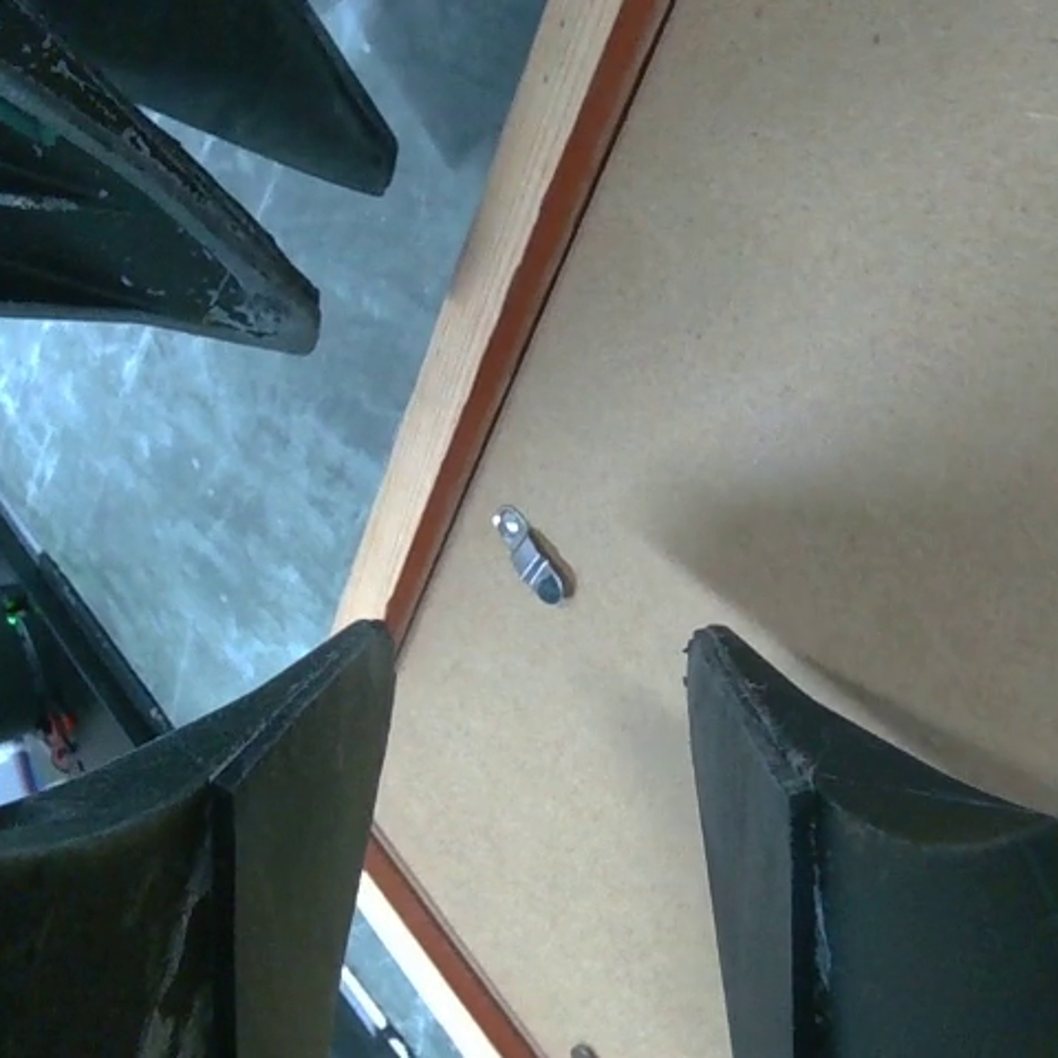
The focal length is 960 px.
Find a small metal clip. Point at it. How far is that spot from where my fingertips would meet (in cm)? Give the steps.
Where the fingertips would meet: at (540, 645), depth ≈ 14.9 cm
Small metal clip: at (543, 574), depth ≈ 19.2 cm
Ahead = object depth − fingertip depth = 19.2 − 14.9 = 4.3 cm
Right of the fingertips ≈ -0.1 cm
Down from the fingertips ≈ -0.9 cm
Straight-line distance = √(ahead² + right² + down²) = √(4.3² + (-0.1)² + (-0.9)²) = 4.4 cm
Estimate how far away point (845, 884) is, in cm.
6.4
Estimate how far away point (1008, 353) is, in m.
0.129
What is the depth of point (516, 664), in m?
0.206
